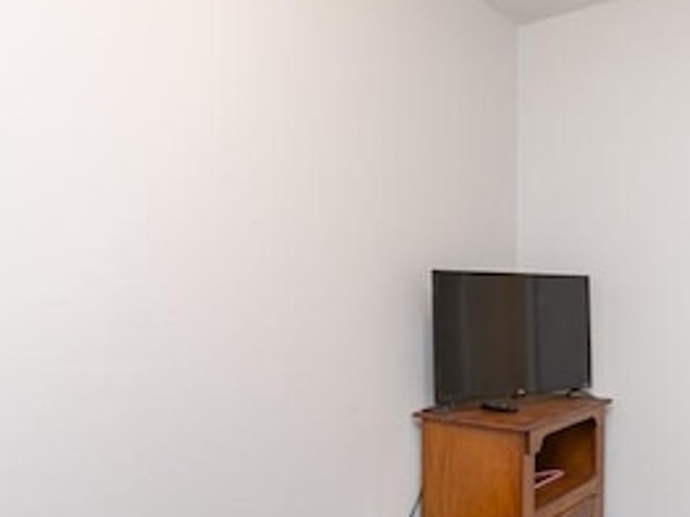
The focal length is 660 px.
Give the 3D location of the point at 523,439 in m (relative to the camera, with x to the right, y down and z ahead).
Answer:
(0.58, 0.58, 1.98)

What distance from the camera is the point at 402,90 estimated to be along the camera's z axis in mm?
2355

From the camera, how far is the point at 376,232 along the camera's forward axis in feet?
7.27

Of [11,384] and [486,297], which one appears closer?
[11,384]

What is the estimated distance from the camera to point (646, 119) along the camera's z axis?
2.48 m

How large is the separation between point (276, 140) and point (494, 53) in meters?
1.30

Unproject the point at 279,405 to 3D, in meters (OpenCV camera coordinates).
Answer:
(-0.17, 0.42, 1.89)

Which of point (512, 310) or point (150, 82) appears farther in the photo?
point (512, 310)

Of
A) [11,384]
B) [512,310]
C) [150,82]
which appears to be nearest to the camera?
[11,384]

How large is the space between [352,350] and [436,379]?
323 mm

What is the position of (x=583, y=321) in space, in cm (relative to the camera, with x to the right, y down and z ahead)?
(98, 26, 251)

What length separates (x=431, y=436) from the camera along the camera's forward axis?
88.5 inches

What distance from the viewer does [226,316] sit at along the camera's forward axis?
178cm

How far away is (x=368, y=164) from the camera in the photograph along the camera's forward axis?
2.21 metres

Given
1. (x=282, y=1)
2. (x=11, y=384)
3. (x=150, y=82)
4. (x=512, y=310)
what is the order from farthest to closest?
1. (x=512, y=310)
2. (x=282, y=1)
3. (x=150, y=82)
4. (x=11, y=384)

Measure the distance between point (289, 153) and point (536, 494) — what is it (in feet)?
4.57

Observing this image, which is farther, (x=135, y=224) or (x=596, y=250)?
(x=596, y=250)

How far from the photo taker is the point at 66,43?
155 centimetres

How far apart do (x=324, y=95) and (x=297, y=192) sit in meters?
0.33

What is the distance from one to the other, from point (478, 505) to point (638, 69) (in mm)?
1790

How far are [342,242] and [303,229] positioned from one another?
16 cm

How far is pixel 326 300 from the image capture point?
204 centimetres

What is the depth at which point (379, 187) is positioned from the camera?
224 centimetres
